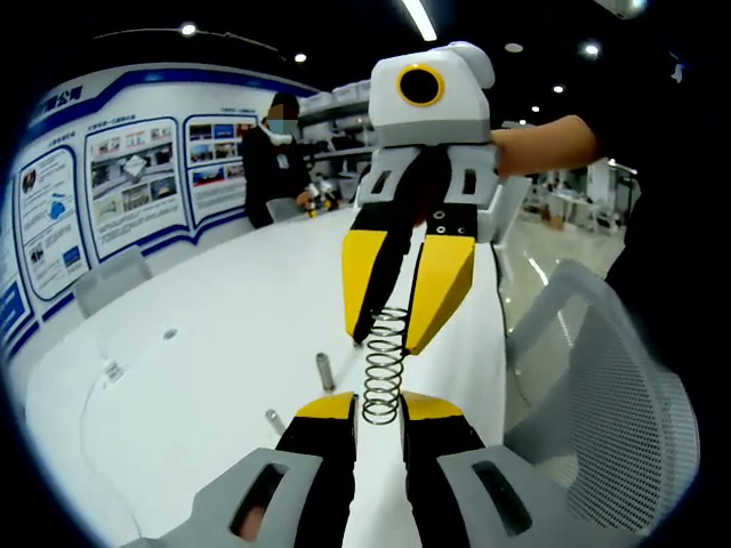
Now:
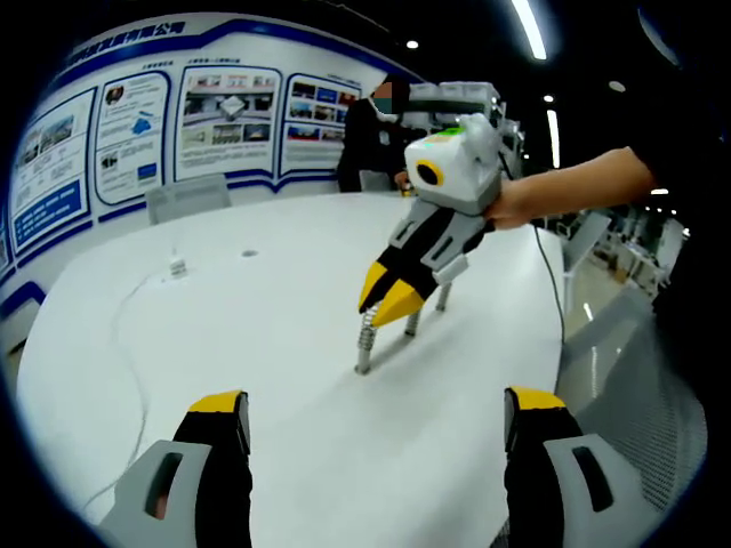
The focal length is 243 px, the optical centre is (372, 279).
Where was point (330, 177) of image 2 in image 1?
[243, 214]
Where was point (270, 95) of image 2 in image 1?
[169, 145]
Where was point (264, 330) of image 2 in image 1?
[197, 420]
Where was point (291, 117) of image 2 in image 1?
[193, 162]
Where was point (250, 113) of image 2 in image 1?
[153, 169]
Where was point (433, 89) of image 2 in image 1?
[327, 98]
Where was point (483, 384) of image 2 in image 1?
hidden
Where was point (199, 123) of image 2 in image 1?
[108, 193]
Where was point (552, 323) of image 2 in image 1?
[490, 316]
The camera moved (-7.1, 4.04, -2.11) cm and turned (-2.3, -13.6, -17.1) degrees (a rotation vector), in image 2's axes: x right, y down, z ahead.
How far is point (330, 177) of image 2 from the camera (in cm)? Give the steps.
Same point in image 1: (243, 214)
Lens distortion: too large to triangulate
Estimated depth ≈ 252.9 cm
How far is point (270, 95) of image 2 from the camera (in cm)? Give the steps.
Same point in image 1: (169, 145)
Lens distortion: too large to triangulate
Estimated depth ≈ 157.4 cm
